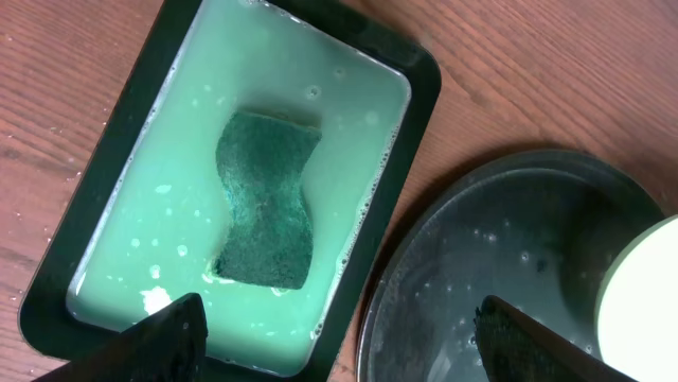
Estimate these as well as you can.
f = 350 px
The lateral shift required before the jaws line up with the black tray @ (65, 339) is 167 millimeters left.
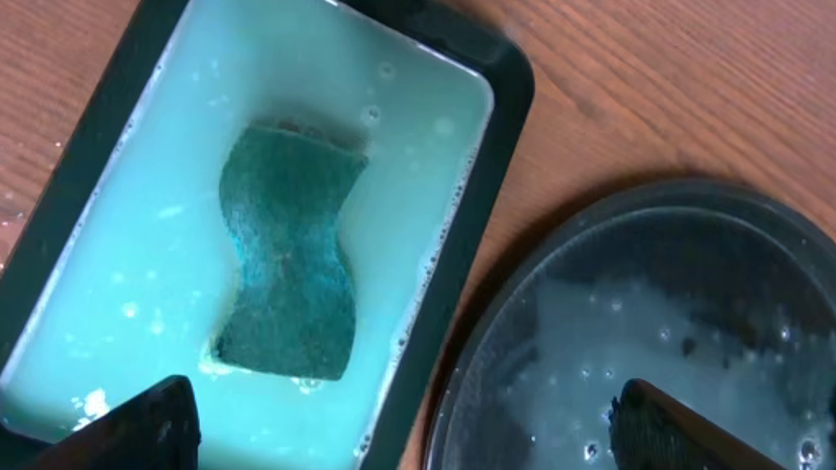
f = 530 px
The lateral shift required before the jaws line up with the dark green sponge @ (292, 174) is 53 millimeters left.
